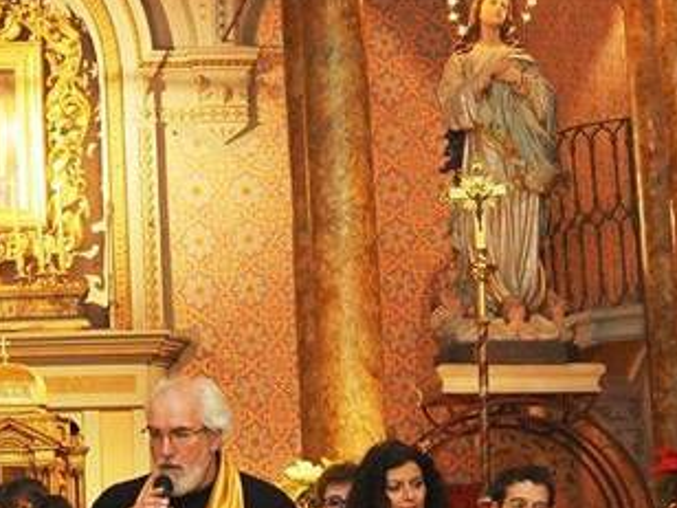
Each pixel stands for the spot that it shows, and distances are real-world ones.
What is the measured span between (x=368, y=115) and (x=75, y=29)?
5.08m

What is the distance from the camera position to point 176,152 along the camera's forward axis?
18510mm

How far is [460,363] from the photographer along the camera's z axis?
49.3ft

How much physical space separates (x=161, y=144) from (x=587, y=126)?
333 centimetres

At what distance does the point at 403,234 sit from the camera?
730 inches

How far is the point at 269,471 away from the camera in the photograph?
1797 cm

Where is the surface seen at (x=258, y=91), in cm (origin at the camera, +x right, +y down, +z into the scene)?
(-60, -122, 1865)

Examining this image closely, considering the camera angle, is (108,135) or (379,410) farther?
(108,135)

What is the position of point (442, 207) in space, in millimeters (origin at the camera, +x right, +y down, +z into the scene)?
(783, -347, 18630)

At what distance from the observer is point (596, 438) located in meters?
16.5

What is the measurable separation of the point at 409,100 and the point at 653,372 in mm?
4380

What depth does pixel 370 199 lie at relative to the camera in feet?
46.2

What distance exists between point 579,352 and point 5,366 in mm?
3900

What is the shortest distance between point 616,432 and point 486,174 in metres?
2.32

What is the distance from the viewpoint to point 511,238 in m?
15.4

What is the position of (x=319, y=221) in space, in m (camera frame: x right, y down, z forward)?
(-0.11, -0.19, 14.03)

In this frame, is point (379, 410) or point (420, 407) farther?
point (420, 407)

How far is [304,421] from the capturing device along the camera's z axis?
14009 mm

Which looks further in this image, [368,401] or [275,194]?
[275,194]

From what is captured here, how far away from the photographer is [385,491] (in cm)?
753

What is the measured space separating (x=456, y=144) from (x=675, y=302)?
5.97ft
